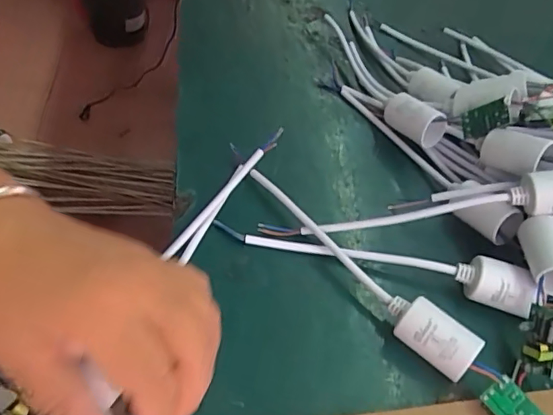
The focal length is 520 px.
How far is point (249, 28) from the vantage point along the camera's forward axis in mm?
533

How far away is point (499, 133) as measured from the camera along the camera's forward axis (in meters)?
0.36

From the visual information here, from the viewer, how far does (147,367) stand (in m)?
0.21

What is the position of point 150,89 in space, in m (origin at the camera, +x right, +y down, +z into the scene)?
(-0.385, -0.360, 1.569)

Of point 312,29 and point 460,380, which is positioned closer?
point 460,380

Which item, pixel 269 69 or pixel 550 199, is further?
pixel 269 69

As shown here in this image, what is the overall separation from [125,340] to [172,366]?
0.02 m

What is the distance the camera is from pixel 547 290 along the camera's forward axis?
30.6cm

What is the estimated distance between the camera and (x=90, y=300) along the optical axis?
202 mm

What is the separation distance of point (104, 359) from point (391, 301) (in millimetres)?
171

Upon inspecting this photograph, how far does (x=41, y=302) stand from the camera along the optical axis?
0.664 feet

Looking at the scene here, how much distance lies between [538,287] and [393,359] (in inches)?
3.76

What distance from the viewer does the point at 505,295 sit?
1.019 feet

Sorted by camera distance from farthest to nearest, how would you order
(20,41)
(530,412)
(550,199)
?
(20,41) → (550,199) → (530,412)

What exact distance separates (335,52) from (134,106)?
47.81 inches

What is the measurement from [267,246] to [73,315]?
0.510ft

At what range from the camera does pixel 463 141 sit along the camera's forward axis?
401 millimetres

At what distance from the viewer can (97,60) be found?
183.1cm

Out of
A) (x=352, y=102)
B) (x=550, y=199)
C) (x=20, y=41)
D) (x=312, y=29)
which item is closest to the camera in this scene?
(x=550, y=199)

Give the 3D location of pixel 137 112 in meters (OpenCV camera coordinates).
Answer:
(-0.432, -0.294, 1.593)

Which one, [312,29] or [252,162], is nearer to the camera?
[252,162]

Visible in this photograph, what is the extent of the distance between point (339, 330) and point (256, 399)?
0.07 m

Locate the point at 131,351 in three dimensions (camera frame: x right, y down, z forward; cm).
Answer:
(-5.8, 5.7, 20.4)
